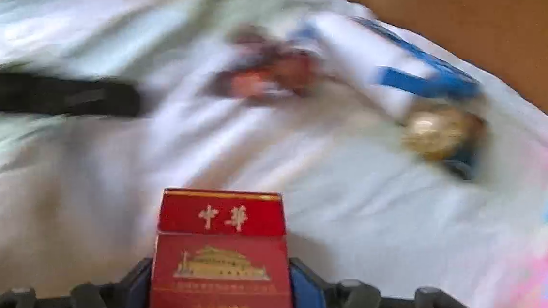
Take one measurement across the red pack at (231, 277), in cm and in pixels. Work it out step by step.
Physical span ~ 4.6 cm
Edge pixels: (152, 279), (289, 276)
Span in pixels = sqrt((289 - 152)**2 + (279 - 276)**2) = 137 px
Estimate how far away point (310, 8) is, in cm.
37.3
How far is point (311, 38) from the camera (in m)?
0.265
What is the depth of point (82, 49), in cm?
28.3
